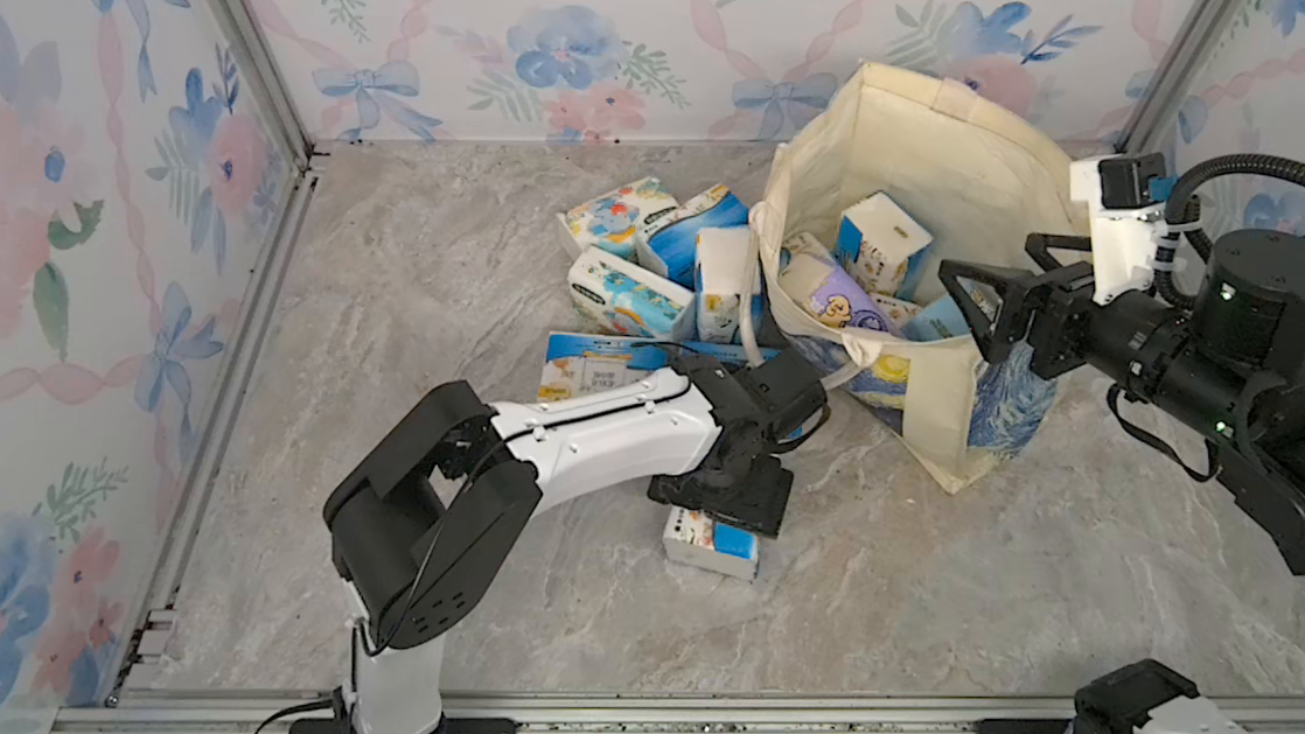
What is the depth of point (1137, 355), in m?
0.53
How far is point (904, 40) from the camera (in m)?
1.15
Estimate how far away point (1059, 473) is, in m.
0.94
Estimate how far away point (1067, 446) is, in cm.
95.2
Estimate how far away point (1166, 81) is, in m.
1.16
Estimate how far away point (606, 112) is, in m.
1.24
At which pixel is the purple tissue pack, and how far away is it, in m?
(846, 302), 0.819 m
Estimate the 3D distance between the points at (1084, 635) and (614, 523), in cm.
46.6
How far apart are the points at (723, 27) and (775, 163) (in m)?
0.33
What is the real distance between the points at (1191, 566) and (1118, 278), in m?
0.50
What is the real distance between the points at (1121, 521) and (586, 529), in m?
0.55
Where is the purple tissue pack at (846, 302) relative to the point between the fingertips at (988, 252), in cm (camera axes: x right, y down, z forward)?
-6.9, 5.0, 17.3
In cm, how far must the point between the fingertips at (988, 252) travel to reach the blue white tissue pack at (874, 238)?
33.1
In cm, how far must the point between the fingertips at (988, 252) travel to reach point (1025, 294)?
10.7
